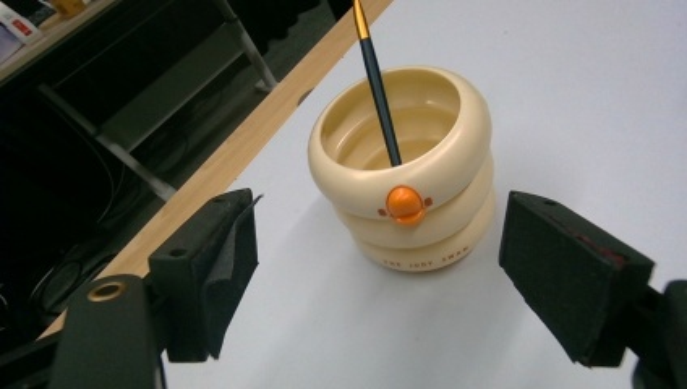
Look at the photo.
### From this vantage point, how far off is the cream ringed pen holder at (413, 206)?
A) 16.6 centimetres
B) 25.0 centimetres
A)

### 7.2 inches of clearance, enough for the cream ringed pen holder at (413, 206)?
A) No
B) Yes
B)

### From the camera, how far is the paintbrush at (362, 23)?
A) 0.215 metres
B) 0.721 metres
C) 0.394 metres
A)

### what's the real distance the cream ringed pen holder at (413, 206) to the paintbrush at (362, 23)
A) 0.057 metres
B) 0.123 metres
B)

